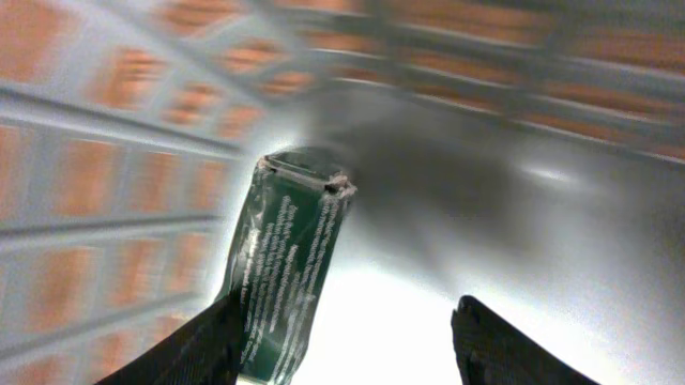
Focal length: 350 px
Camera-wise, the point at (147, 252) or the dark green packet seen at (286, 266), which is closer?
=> dark green packet seen at (286, 266)
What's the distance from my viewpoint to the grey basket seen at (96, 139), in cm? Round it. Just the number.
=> 9
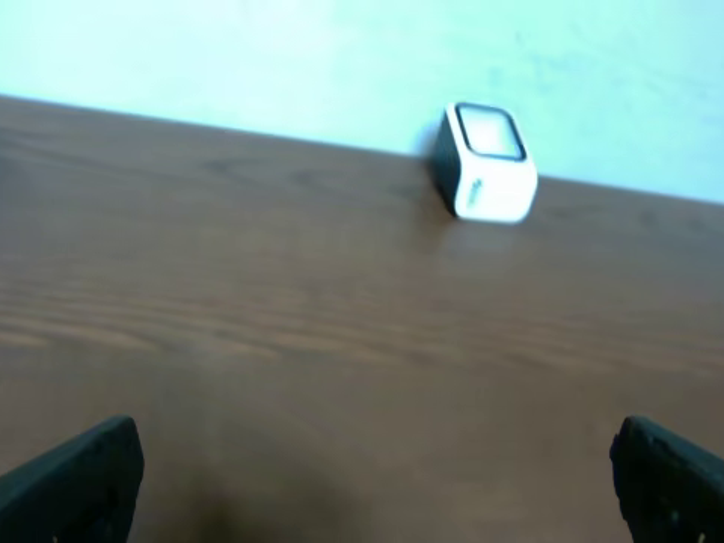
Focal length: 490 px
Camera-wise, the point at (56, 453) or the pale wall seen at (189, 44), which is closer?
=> point at (56, 453)
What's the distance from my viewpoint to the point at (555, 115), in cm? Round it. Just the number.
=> 61
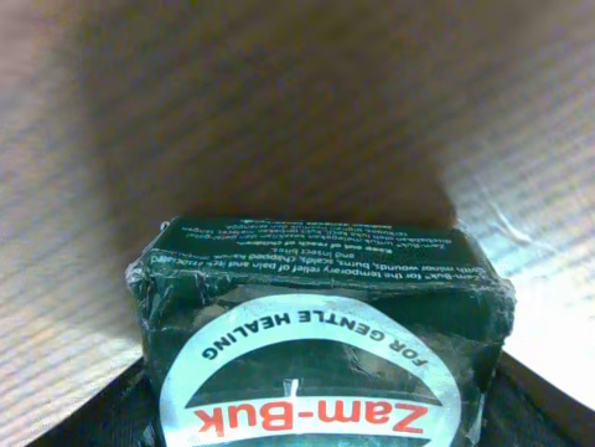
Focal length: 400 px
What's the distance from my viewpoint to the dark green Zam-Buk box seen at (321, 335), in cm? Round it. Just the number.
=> 6
